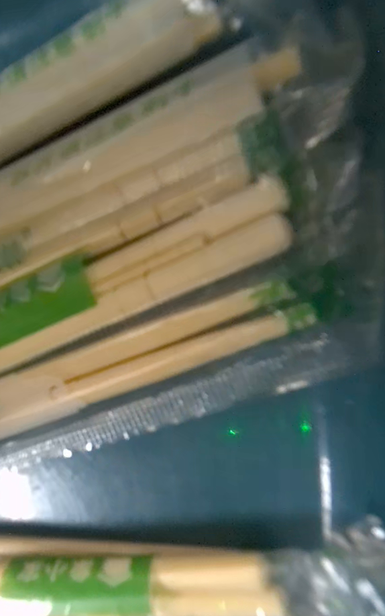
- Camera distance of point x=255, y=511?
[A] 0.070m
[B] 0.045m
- [A] 0.070m
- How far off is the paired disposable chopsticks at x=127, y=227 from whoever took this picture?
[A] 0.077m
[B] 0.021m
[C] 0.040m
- [A] 0.077m
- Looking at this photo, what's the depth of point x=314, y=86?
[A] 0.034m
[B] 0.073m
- [B] 0.073m
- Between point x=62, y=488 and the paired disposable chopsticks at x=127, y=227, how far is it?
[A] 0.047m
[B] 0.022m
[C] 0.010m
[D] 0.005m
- [A] 0.047m
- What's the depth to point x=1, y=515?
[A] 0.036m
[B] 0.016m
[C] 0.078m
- [C] 0.078m
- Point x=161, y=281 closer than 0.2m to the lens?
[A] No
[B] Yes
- [B] Yes
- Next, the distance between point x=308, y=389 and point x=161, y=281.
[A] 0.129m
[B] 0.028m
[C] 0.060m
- [B] 0.028m
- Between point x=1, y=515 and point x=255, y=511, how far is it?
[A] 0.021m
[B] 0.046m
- [B] 0.046m
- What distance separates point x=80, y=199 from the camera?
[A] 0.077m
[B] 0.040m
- [A] 0.077m
